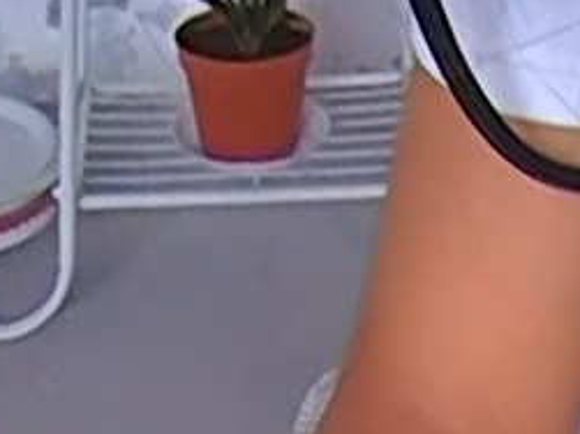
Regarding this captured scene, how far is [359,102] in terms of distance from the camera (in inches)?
50.38

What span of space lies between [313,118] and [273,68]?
60 millimetres

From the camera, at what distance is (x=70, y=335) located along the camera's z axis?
117.8 cm

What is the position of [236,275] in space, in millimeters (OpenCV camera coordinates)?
(-42, 46, 1178)

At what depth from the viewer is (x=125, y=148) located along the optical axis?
4.281 ft

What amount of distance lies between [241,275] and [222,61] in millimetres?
178

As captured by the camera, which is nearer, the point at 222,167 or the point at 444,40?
the point at 444,40

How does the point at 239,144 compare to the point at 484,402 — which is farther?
the point at 239,144

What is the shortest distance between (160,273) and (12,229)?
0.447 feet

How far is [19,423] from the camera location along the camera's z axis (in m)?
1.11

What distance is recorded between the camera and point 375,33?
150.2 centimetres

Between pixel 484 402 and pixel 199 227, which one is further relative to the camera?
pixel 199 227

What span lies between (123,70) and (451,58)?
3.964 feet

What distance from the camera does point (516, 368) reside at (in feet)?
1.13

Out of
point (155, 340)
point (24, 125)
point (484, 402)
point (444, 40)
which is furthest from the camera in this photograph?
point (24, 125)

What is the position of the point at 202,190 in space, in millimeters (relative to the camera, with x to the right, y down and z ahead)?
(-71, -22, 1214)

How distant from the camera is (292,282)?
3.869ft

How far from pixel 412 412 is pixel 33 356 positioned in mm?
854

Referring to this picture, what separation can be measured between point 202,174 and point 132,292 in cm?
11.8

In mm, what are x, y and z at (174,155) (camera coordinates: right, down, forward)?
(-103, -55, 1335)

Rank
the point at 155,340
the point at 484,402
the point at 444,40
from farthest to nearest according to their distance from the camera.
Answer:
the point at 155,340
the point at 484,402
the point at 444,40

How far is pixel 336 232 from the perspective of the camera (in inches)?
47.54

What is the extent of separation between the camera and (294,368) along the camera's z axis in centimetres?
116.2
